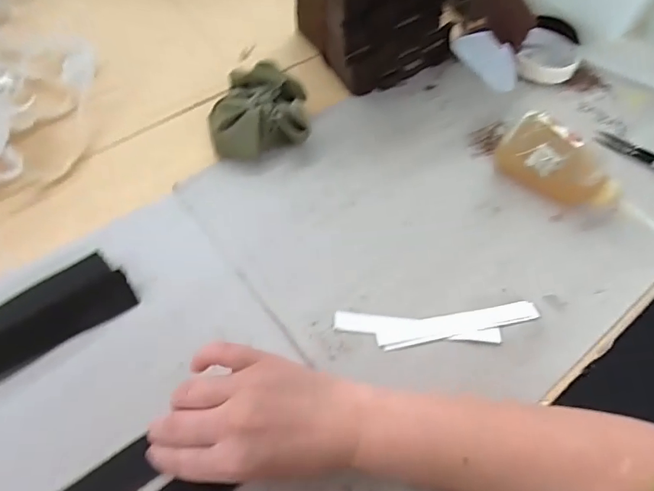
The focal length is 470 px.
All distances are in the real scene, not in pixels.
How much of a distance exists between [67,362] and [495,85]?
539 millimetres

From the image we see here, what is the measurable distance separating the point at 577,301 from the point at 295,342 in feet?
0.84

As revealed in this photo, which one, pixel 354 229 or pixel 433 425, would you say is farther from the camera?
pixel 354 229

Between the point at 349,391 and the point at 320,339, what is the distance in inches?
3.78

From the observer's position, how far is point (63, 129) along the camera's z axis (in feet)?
1.59

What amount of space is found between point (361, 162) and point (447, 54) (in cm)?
20.6

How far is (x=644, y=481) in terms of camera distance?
0.856ft

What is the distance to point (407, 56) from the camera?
0.56m

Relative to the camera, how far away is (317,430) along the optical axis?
293 mm

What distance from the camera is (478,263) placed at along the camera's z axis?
0.46 m

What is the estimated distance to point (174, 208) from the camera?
1.503 feet

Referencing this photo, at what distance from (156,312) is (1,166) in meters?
0.22

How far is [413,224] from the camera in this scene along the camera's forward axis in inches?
18.60

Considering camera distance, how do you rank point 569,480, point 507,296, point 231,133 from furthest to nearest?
point 231,133, point 507,296, point 569,480

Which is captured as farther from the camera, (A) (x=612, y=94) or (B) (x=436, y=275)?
(A) (x=612, y=94)

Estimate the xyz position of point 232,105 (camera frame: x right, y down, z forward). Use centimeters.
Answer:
(-9.7, -14.3, 48.0)

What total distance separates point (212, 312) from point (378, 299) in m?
0.14

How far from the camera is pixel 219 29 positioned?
0.63m

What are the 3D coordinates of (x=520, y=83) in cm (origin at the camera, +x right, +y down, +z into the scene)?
(24.2, -20.3, 59.1)

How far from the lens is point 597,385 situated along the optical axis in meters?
1.00

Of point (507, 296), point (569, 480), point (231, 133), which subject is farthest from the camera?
point (231, 133)

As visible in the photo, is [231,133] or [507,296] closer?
[507,296]

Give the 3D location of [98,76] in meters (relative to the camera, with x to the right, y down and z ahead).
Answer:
(-0.261, -0.194, 0.539)
